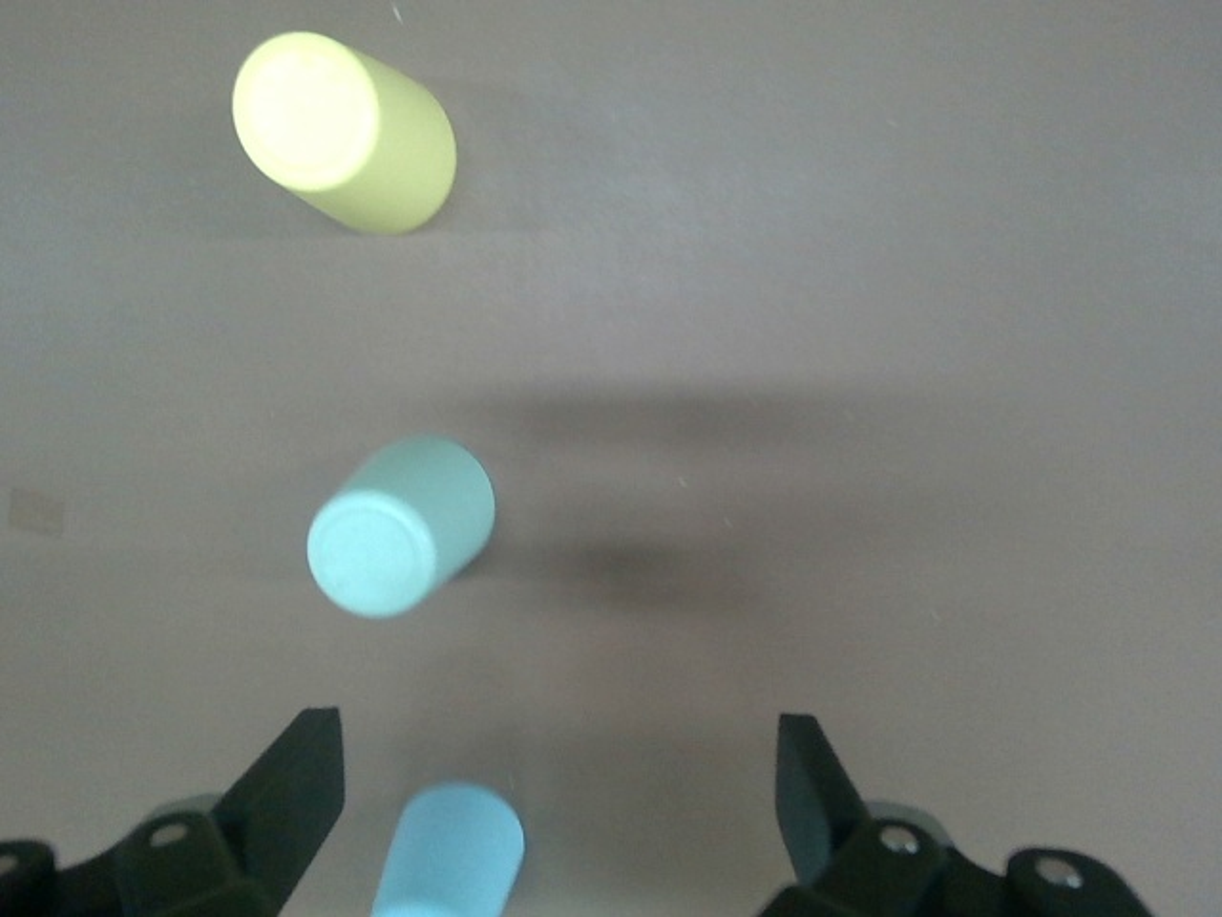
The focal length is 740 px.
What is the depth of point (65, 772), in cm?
43.6
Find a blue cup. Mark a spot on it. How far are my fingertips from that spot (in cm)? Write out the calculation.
Where the fingertips would meet: pixel (567, 730), depth ≈ 16.4 cm
Blue cup: pixel (449, 854), depth ≈ 38.8 cm
Forward = object depth - fingertip depth = 38.8 - 16.4 = 22.4 cm
Right of the fingertips ≈ -7.7 cm
Down from the fingertips ≈ 14.8 cm
Distance = √(forward² + right² + down²) = √(22.4² + (-7.7)² + 14.8²) = 27.9 cm
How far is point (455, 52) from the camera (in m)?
0.345
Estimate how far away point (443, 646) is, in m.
0.410
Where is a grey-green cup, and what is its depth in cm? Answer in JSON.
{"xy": [398, 526], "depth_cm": 29.9}
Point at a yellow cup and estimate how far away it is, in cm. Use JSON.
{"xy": [344, 134], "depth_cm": 27.6}
